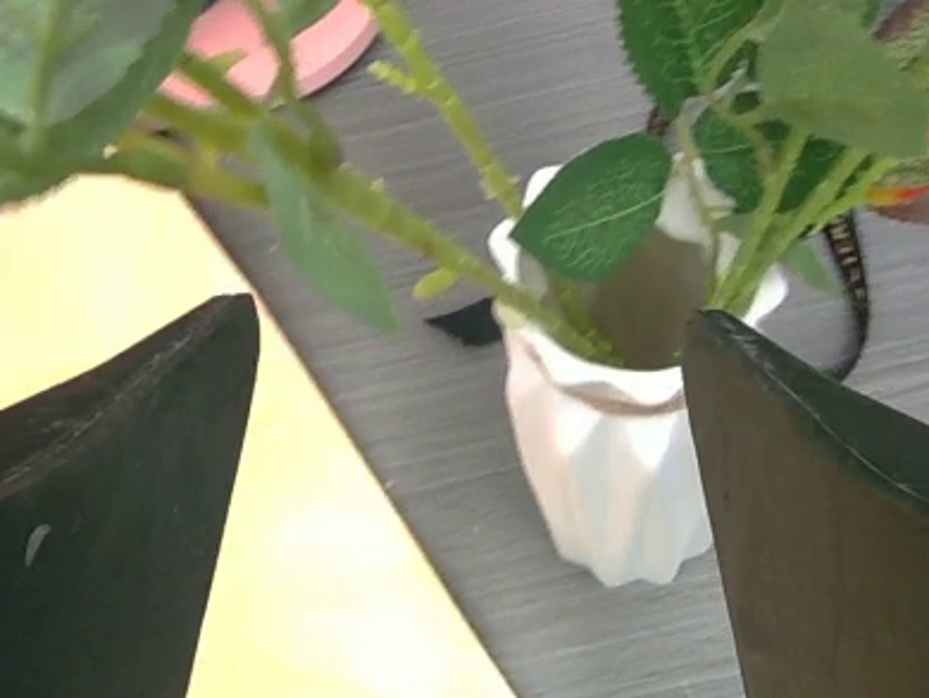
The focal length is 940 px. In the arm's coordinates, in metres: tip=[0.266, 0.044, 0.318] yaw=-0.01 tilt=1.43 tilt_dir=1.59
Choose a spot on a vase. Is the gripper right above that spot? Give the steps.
Vase: pixel (603, 432)
Going straight down, the gripper lands at: (584, 624)
Offset right in the image: about 0.018 m
Offset up in the image: about 0.017 m
Image right, in the arm's axes = (cos(yaw), sin(yaw)) = (cos(-0.01), sin(-0.01)) = (1.000, -0.010)
Image up, in the arm's axes = (-sin(yaw), cos(yaw)) = (0.010, 1.000)
Move = offset right * image right + offset up * image up = 0.018 * (1.000, -0.010) + 0.017 * (0.010, 1.000) = (0.018, 0.017) m
Target = tip + move = (0.266, 0.044) + (0.018, 0.017) = (0.284, 0.061) m
Distance to move = sqrt(0.018^2 + 0.017^2) = 0.025 m
Lined up (within 0.02 m)? 0.025 >= 0.02, so no
